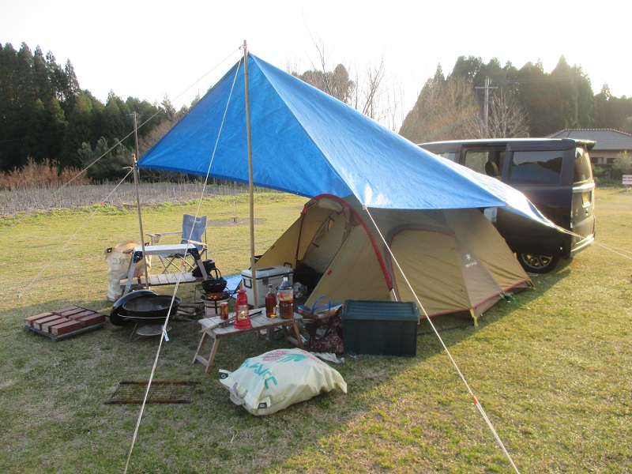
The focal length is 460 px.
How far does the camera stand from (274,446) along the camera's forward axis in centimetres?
267

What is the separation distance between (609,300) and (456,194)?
2598mm

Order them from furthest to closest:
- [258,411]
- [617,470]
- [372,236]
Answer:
[372,236] → [258,411] → [617,470]

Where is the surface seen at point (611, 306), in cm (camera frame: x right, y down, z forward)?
(324, 76, 501)

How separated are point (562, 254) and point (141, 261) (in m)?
5.38

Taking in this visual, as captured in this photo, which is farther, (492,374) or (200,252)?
(200,252)

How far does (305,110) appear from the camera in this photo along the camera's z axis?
14.1 ft

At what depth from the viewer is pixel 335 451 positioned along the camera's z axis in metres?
2.62

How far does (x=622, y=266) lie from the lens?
22.2ft

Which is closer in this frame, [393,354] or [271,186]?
[393,354]

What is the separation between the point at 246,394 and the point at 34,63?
123 ft

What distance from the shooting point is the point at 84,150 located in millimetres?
27188

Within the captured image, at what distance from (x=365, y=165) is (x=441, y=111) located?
1790 centimetres

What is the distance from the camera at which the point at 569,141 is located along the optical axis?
237 inches

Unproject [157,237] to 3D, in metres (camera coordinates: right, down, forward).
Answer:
(-2.40, 0.01, 6.95)

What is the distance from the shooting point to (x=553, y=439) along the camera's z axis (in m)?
2.69

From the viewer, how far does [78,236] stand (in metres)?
10.7

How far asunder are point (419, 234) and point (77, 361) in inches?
134

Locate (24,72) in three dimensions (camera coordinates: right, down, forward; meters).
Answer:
(-20.13, -11.39, 31.67)

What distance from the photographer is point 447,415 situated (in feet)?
9.76

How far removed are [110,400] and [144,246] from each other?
2.67 m

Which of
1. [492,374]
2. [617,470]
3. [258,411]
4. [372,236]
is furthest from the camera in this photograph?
[372,236]

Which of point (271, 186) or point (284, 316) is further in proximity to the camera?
point (271, 186)
